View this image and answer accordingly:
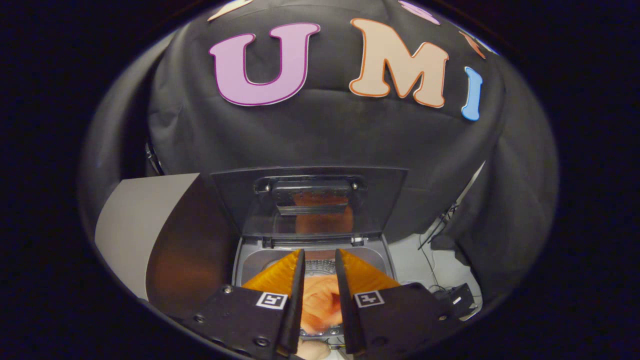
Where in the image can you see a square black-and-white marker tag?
(271,300)

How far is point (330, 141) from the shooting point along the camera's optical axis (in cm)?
45.8

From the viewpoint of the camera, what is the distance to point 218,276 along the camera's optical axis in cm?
25.1

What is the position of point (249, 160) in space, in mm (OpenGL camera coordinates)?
(-246, 100, -495)

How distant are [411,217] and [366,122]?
0.641m

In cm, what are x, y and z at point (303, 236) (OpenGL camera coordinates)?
(-5.1, -13.9, -37.6)

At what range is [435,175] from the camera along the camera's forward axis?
22.52 inches

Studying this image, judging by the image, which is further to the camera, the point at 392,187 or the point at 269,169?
the point at 392,187

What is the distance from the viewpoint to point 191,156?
17.70 inches

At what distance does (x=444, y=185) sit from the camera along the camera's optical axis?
615mm

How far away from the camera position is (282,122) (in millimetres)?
409

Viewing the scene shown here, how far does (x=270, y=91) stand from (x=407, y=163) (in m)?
0.504

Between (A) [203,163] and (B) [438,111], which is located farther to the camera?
(A) [203,163]

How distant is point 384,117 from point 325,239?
41.0cm

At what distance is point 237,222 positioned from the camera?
33.2 centimetres

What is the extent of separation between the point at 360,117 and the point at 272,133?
25.2 centimetres

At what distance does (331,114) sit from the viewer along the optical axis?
395mm

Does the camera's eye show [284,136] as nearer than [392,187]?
No
